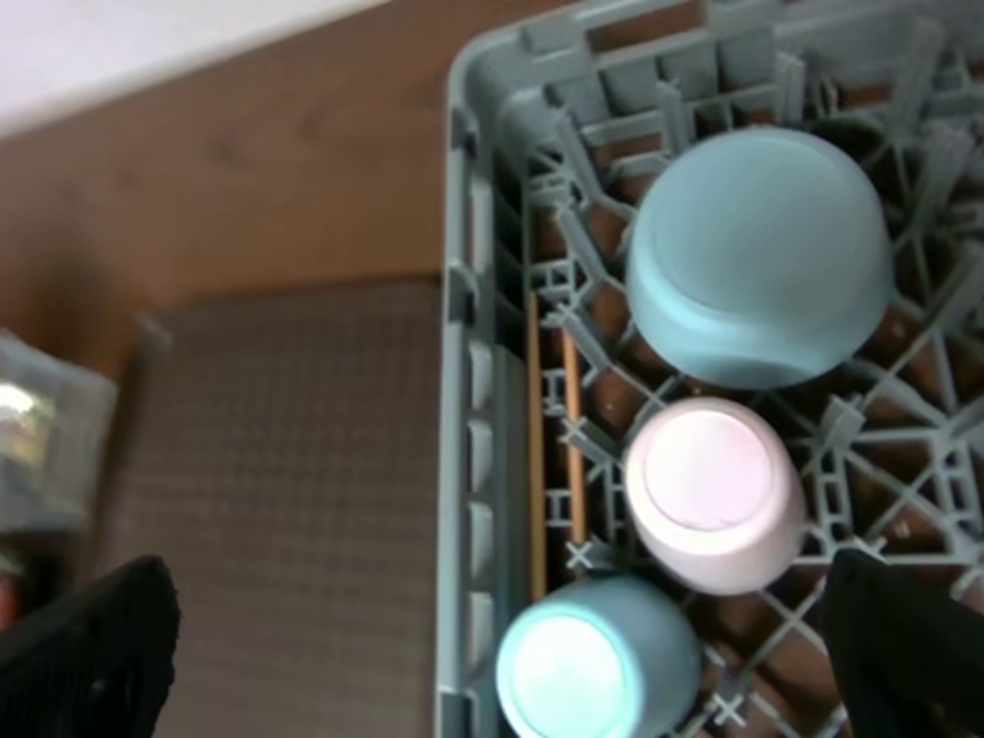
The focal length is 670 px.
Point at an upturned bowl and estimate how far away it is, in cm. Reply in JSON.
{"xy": [757, 255], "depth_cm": 27.1}
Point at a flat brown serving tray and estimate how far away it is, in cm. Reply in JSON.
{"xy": [288, 472], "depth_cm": 44.4}
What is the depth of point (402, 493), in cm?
40.7
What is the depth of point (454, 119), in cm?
35.0
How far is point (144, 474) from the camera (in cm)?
49.1
